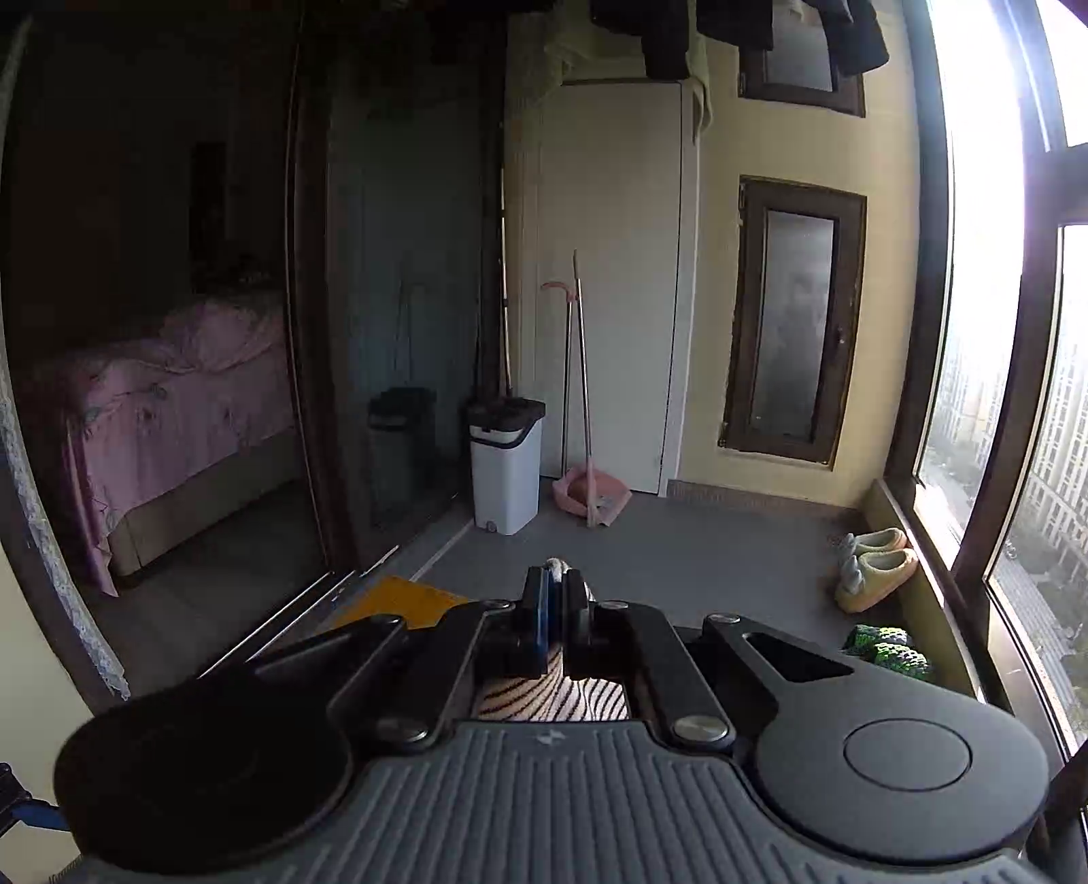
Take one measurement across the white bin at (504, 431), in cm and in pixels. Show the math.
Real span ≈ 22.9 cm
Opposite edges: (472, 467), (539, 467)
Span in pixels = 539 − 472 = 67 px
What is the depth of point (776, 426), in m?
1.759
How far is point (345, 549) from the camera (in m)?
1.286
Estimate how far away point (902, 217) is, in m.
1.275
